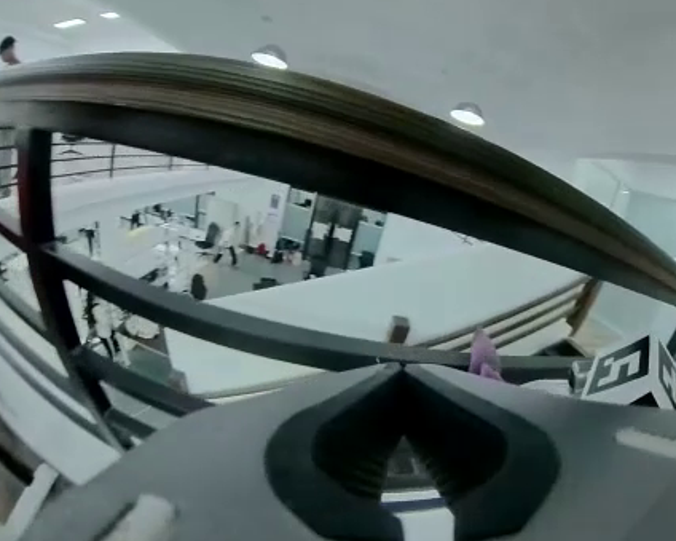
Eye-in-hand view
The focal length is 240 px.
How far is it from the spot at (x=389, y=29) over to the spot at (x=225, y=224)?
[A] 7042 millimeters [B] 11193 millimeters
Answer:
A
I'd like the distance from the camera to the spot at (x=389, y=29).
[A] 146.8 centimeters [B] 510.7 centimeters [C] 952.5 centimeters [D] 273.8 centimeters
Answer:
D
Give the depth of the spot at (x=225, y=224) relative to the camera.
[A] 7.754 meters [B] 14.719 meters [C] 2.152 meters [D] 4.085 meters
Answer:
A
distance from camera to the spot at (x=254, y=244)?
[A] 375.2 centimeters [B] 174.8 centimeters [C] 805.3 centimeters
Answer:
C
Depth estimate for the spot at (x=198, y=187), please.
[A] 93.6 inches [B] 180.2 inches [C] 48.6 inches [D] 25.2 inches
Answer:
B
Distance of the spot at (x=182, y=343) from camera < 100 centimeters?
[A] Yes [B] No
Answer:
B
